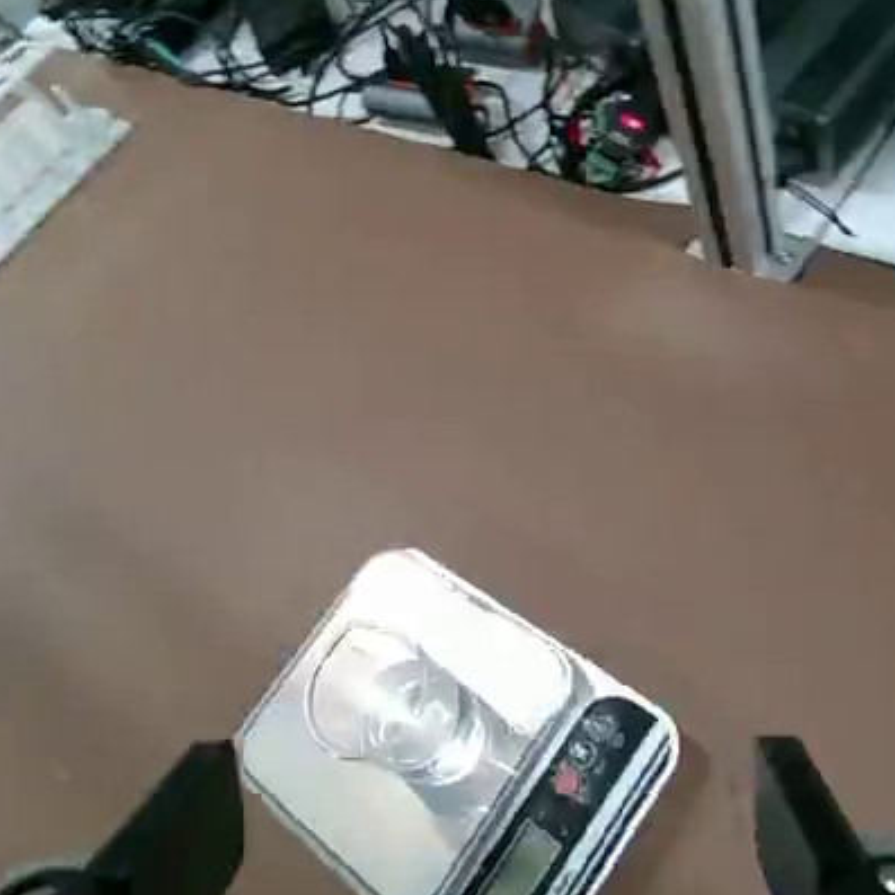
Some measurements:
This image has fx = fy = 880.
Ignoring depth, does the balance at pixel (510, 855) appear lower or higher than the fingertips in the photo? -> In the photo, the balance at pixel (510, 855) appears lower than the fingertips.
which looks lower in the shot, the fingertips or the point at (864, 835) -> The point at (864, 835) is lower in the shot.
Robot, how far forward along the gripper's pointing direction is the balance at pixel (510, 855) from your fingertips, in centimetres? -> Roughly 22.4 centimetres ahead of the tips.
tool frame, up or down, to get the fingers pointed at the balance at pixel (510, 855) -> Shift down.
